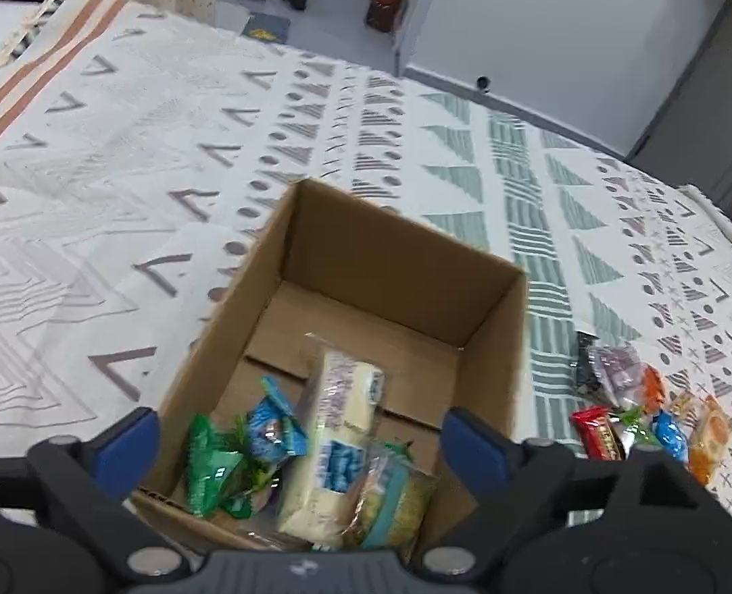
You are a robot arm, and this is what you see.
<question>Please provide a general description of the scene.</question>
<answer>An open cardboard box containing several wrapped items stands on a patterned cloth, and a small group of colourful wrapped items lies to its right. The dark jaws of a gripper with blue pads are visible along the bottom edge. A pale door or panel and part of the floor can be seen in the background.</answer>
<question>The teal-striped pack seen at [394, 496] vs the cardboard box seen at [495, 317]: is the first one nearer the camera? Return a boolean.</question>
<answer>True</answer>
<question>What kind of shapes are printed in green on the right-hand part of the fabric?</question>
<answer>Striped triangles</answer>
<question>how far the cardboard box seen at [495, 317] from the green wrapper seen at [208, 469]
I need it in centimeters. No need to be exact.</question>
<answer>19 cm</answer>
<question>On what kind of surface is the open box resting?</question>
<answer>The box is resting on a light-coloured cloth.</answer>
